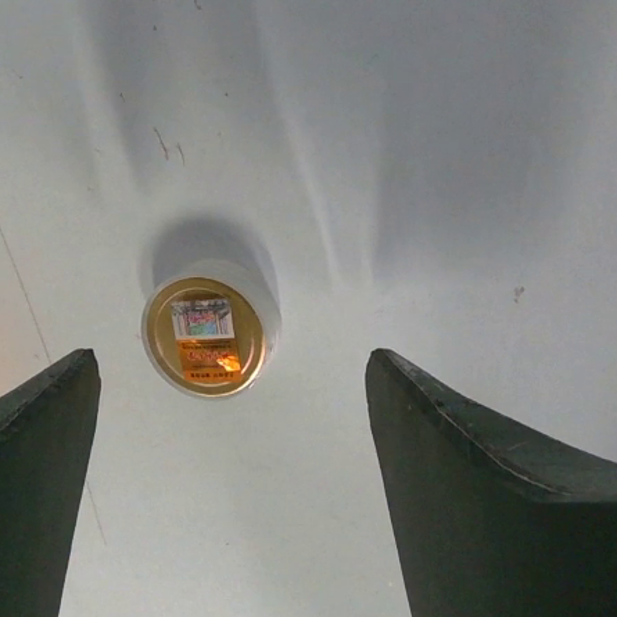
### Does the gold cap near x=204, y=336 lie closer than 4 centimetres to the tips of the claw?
yep

